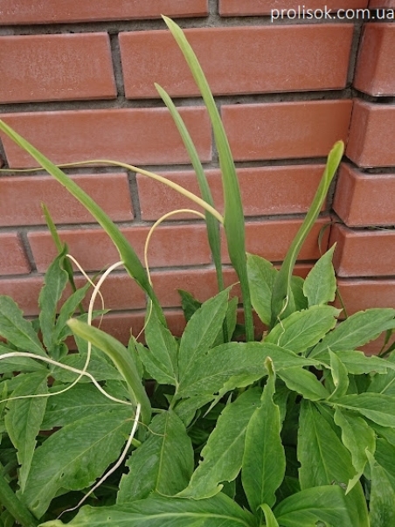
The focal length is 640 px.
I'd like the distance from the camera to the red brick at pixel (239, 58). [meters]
0.716 meters
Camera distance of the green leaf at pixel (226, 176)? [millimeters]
538 millimeters
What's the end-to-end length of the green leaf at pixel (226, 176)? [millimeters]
284 millimeters
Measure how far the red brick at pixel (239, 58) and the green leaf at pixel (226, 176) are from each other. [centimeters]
23.9 centimeters
